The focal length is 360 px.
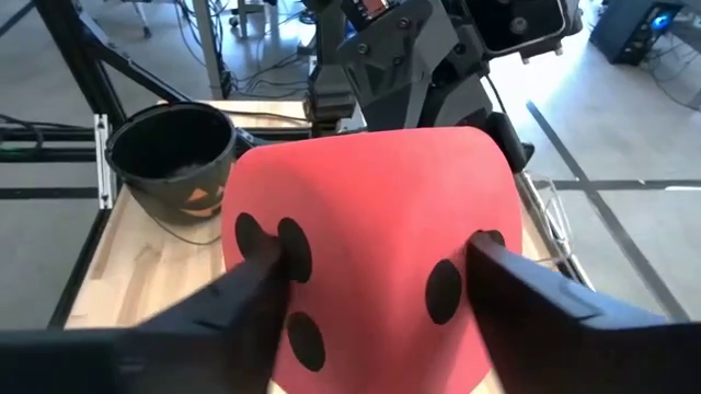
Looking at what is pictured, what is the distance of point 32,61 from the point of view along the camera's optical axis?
217.0 cm

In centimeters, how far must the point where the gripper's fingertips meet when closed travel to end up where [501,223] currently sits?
3.9

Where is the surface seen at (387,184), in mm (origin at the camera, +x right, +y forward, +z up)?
(9, 87, 2)

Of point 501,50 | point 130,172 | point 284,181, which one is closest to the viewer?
point 284,181

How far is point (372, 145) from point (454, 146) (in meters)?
0.03

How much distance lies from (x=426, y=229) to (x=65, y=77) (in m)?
2.74

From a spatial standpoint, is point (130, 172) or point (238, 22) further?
point (238, 22)

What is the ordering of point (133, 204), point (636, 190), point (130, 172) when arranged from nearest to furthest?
point (130, 172) → point (133, 204) → point (636, 190)

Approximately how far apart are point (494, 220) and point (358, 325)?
0.179 ft

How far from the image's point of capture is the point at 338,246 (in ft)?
0.27

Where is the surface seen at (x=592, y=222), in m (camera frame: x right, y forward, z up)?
(1.242, 1.804, -0.146)

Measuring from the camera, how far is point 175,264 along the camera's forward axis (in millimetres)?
509

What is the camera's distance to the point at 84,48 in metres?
0.48

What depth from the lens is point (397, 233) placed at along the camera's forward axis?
8.3 centimetres

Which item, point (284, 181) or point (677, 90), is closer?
point (284, 181)

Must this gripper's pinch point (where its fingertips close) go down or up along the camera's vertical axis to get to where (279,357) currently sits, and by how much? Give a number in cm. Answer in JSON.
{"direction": "down", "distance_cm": 2.9}

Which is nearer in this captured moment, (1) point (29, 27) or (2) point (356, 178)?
(2) point (356, 178)

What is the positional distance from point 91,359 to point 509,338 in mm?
77

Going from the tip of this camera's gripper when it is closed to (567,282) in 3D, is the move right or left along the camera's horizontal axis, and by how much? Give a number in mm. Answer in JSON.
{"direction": "right", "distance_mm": 35}

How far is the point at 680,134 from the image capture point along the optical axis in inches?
94.08

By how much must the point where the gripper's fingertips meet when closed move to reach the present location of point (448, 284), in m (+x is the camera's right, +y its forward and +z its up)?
(0.016, -0.015, -0.005)

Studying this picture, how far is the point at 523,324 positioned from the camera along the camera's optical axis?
0.07 m

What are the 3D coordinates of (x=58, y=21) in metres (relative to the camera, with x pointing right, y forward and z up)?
(-0.376, 0.457, 0.224)

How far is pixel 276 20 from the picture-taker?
8.971ft

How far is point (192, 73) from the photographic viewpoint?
221.5 centimetres

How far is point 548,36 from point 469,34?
40mm

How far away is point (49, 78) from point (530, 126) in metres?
2.96
